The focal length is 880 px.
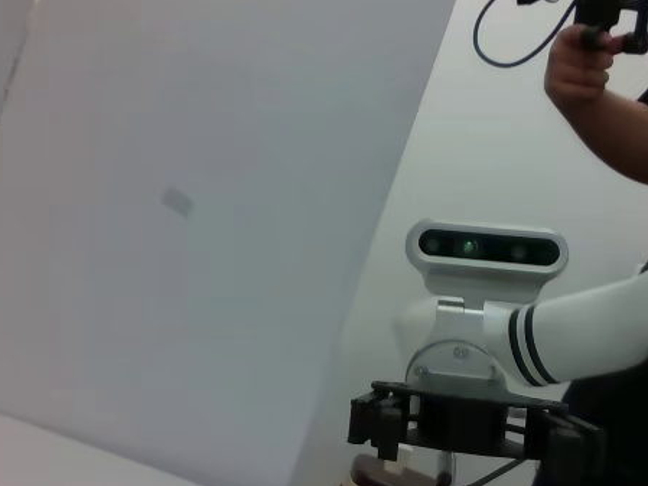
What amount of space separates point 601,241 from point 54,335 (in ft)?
6.467

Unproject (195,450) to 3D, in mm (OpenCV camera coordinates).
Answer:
(-128, 208, 870)

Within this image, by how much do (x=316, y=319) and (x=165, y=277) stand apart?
0.517ft

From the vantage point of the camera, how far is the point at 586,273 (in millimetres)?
2554

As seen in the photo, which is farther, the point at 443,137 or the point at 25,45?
the point at 443,137

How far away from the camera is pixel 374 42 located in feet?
2.839

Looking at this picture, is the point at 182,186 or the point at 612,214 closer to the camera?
the point at 182,186

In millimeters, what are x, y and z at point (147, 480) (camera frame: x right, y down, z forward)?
(-165, 224, 820)

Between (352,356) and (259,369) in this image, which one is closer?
(259,369)

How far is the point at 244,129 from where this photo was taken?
87.4 centimetres

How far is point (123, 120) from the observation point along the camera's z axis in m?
0.884

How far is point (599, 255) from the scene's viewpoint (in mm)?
2543

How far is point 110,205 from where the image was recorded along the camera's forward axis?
884mm

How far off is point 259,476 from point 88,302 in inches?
9.63

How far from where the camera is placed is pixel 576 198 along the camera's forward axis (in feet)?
8.333

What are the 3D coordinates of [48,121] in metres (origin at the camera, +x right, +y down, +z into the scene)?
(-0.276, -0.121, 0.890)

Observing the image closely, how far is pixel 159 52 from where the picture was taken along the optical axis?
34.72 inches

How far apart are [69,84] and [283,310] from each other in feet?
1.022

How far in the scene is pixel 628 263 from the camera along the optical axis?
2528 millimetres

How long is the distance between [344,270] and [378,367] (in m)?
1.827

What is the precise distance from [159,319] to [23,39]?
1.023ft
